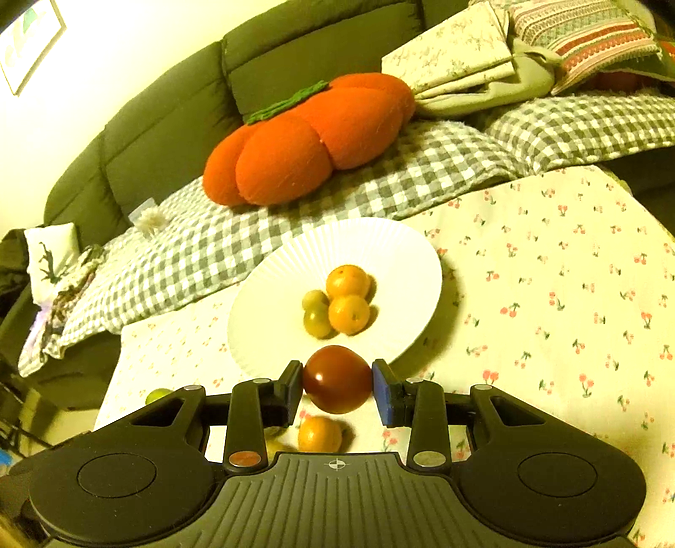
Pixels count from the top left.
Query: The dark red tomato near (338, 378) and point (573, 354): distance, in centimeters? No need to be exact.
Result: approximately 18 centimetres
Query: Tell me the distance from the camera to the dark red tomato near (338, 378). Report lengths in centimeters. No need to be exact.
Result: approximately 12 centimetres
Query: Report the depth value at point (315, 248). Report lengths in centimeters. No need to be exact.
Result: approximately 35 centimetres
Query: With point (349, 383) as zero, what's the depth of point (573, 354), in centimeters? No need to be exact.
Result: approximately 6 centimetres
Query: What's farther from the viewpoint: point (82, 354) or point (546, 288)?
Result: point (82, 354)
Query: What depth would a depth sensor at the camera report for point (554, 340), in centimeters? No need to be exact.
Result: approximately 19 centimetres
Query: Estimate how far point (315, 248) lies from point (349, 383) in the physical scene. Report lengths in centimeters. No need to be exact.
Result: approximately 24 centimetres
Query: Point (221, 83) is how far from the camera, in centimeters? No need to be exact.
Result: approximately 73 centimetres
